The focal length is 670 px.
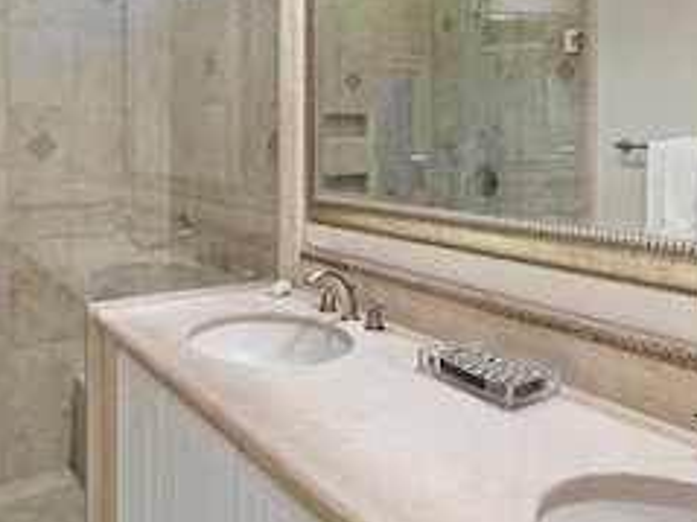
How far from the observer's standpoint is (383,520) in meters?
0.83

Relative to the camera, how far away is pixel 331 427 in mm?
1073

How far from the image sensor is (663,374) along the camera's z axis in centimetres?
110

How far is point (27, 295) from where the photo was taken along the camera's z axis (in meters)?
2.00

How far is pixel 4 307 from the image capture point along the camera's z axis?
79.1 inches

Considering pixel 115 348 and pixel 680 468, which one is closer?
pixel 680 468

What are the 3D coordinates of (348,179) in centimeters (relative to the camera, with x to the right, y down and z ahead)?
(-1, -24, 182)

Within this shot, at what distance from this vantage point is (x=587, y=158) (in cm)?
122

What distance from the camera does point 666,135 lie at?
109 cm

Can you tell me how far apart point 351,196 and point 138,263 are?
28.9 inches

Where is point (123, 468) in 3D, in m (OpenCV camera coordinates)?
(-0.53, 0.46, 1.65)

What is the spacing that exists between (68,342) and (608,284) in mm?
1504

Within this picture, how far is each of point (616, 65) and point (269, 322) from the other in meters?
1.04

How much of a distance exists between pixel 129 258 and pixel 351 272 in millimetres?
740

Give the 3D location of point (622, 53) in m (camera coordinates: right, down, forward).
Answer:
(0.48, -0.37, 1.14)

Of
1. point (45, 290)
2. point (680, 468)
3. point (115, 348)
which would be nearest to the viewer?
point (680, 468)

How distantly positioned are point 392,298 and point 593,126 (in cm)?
65

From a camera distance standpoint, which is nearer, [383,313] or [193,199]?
[383,313]

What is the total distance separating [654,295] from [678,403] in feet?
0.53

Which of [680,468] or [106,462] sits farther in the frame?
[106,462]

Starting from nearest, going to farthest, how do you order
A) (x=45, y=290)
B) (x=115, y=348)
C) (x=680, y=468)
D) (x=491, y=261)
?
(x=680, y=468), (x=491, y=261), (x=115, y=348), (x=45, y=290)

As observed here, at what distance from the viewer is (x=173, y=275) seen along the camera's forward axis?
209 cm

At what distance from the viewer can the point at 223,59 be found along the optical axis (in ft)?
6.75
